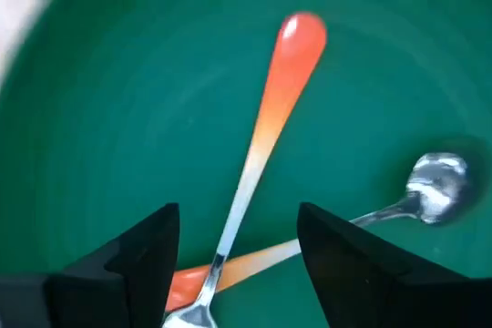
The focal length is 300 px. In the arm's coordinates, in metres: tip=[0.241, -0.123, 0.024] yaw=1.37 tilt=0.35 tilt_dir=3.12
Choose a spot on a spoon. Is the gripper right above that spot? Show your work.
Spoon: at (436, 186)
Going straight down, the gripper lands at: (240, 208)
Gap right in the image ≈ 0.079 m
Gap up in the image ≈ 0.011 m
Image right, in the arm's axes = (cos(yaw), sin(yaw)) = (cos(1.37), sin(1.37)) = (0.199, 0.980)
Image up, in the arm's axes = (-sin(yaw), cos(yaw)) = (-0.980, 0.199)
Move = gap right * image right + gap up * image up = 0.079 * (0.199, 0.980) + 0.011 * (-0.980, 0.199) = (0.005, 0.080) m
Target = tip + move = (0.241, -0.123) + (0.005, 0.080) = (0.246, -0.043) m
Length of the move = sqrt(0.005^2 + 0.080^2) = 0.080 m
Lined up (within 0.02 m)? 0.080 >= 0.02, so no
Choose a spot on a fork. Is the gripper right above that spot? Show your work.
Fork: at (268, 118)
Going straight down, the gripper lands at: (240, 208)
Gap right in the image ≈ 0.012 m
Gap up in the image ≈ 0.039 m
Image right, in the arm's axes = (cos(yaw), sin(yaw)) = (cos(1.37), sin(1.37)) = (0.199, 0.980)
Image up, in the arm's axes = (-sin(yaw), cos(yaw)) = (-0.980, 0.199)
Move = gap right * image right + gap up * image up = 0.012 * (0.199, 0.980) + 0.039 * (-0.980, 0.199) = (-0.036, 0.020) m
Target = tip + move = (0.241, -0.123) + (-0.036, 0.020) = (0.205, -0.103) m
Length of the move = sqrt((-0.036)^2 + 0.020^2) = 0.041 m
Lined up (within 0.02 m)? 0.041 >= 0.02, so no
